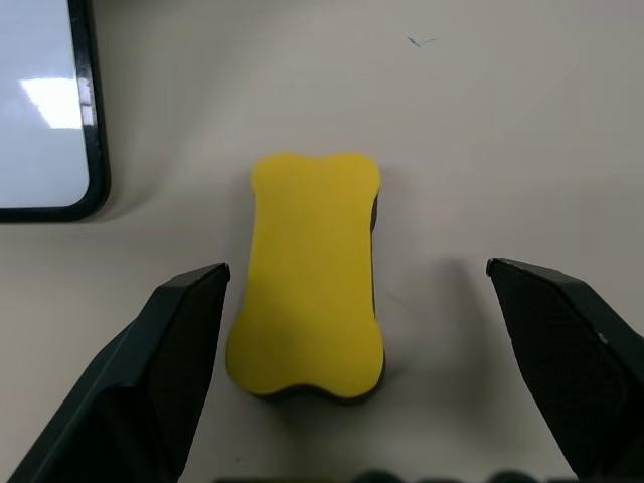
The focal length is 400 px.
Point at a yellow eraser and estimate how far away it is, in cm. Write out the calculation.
Position in the image: (311, 271)
Opposite edges: (305, 155), (305, 387)
Size in pixels = 387 - 155 = 232 px
Physical size ≈ 6.1 cm
Depth = focal length × physical size / size in pixels = 400 × 6.1 / 232 = 10.5 cm
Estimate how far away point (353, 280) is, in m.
0.10
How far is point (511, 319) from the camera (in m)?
0.09
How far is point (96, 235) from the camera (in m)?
0.12
